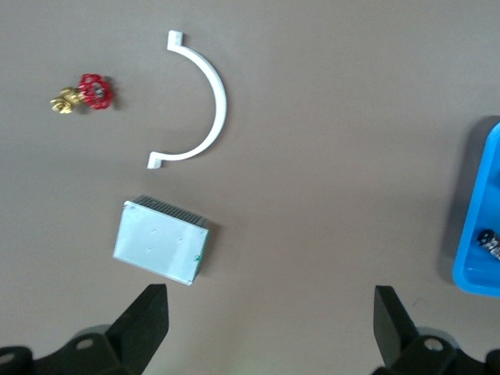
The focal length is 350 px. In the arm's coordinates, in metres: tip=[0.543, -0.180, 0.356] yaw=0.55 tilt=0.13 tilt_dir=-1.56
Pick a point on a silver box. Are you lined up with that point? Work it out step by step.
Silver box: pixel (161, 242)
Going straight down, the gripper lands at: (301, 164)
Error right in the image ≈ -0.212 m
Error up in the image ≈ -0.110 m
Image right, in the arm's axes = (cos(yaw), sin(yaw)) = (cos(0.55), sin(0.55)) = (0.853, 0.523)
Image up, in the arm's axes = (-sin(yaw), cos(yaw)) = (-0.523, 0.853)
Move = error right × image right + error up × image up = -0.212 × (0.853, 0.523) + (-0.110) × (-0.523, 0.853) = (-0.123, -0.205) m
Goal = tip + move = (0.543, -0.180) + (-0.123, -0.205) = (0.420, -0.385) m
Distance to move = √((-0.123)² + (-0.205)²) = 0.239 m
Lined up (within 0.02 m)? 0.239 ≥ 0.02, so no
